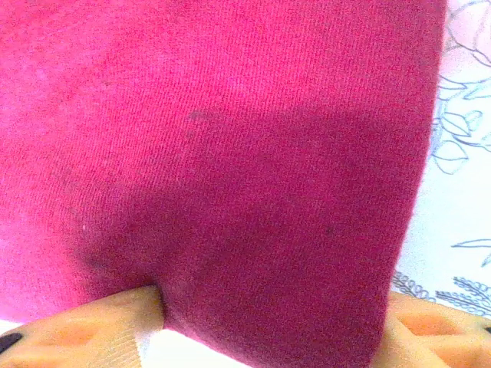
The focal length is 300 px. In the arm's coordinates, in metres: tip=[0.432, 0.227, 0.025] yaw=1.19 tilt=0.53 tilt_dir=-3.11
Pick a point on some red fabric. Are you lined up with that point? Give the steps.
Red fabric: pixel (222, 152)
Spot straight below the gripper: (251, 297)
Offset right in the picture ≈ -0.006 m
Offset up in the picture ≈ 0.044 m
Picture right, in the arm's axes = (cos(yaw), sin(yaw)) = (cos(1.19), sin(1.19)) = (0.372, 0.928)
Picture up, in the arm's axes = (-sin(yaw), cos(yaw)) = (-0.928, 0.372)
Move = offset right × picture right + offset up × picture up = -0.006 × (0.372, 0.928) + 0.044 × (-0.928, 0.372) = (-0.043, 0.011) m
Target = tip + move = (0.432, 0.227) + (-0.043, 0.011) = (0.389, 0.238) m
Distance to move = √((-0.043)² + 0.011²) = 0.044 m
Lined up (within 0.02 m)? 0.044 ≥ 0.02, so no
